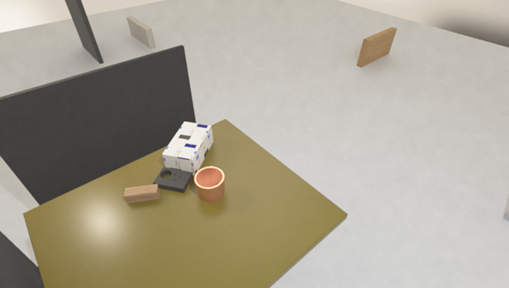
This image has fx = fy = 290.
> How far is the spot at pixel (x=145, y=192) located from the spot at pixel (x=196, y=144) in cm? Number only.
23.9
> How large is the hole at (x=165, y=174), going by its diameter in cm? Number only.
4.0
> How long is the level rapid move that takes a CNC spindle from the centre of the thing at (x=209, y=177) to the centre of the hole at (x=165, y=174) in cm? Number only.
17.7
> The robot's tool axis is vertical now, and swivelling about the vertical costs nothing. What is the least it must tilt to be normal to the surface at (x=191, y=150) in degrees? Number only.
0
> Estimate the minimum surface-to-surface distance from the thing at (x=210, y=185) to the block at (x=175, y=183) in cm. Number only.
4.2
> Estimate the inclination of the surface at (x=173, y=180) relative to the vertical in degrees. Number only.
90
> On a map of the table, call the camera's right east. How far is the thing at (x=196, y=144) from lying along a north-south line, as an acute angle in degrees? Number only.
13
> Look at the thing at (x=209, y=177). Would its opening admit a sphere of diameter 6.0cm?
Yes.
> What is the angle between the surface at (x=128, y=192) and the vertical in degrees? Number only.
89
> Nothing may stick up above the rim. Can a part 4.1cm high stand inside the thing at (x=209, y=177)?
Yes.
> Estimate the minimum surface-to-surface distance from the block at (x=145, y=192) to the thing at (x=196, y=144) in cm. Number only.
9.5
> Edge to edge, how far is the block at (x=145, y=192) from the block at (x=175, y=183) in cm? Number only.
1.0
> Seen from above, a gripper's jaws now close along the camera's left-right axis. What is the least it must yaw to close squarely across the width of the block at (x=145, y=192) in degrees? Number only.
79
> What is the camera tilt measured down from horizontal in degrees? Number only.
41
